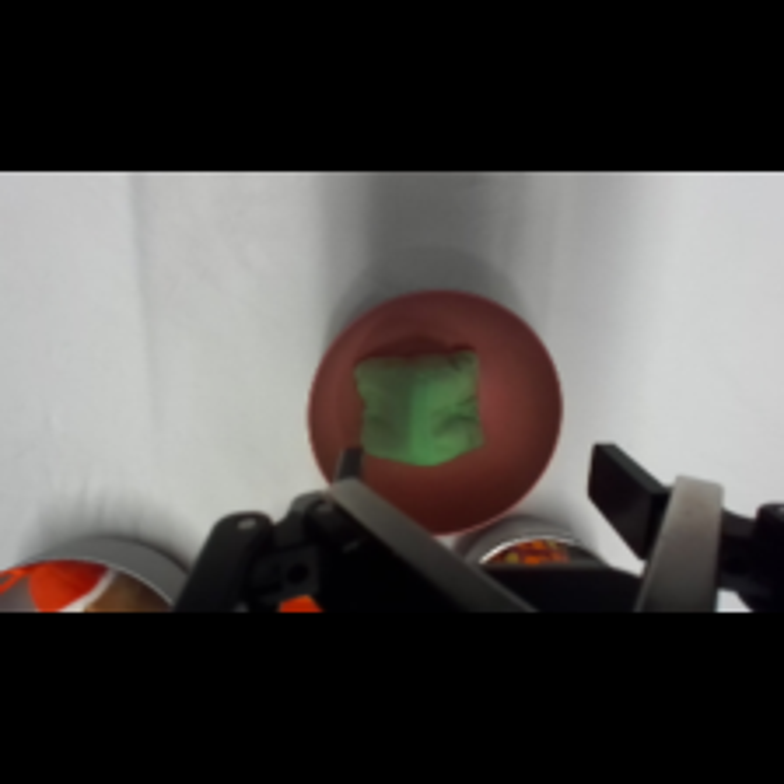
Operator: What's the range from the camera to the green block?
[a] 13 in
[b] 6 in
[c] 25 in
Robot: [a] 13 in
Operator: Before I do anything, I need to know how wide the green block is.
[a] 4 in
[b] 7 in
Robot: [a] 4 in
